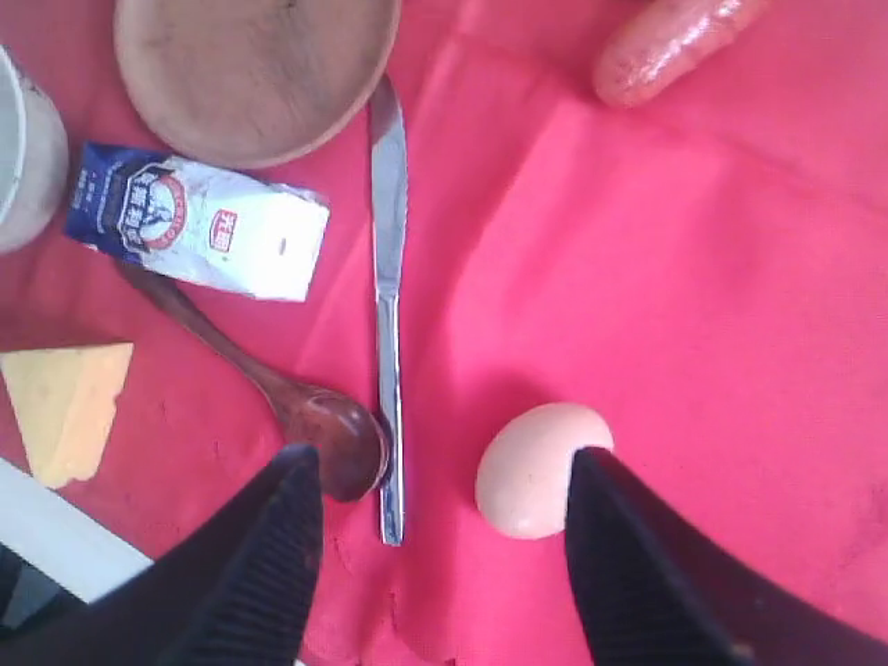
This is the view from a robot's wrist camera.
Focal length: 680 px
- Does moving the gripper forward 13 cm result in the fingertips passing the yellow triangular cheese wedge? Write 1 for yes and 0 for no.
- 0
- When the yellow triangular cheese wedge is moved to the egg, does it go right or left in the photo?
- right
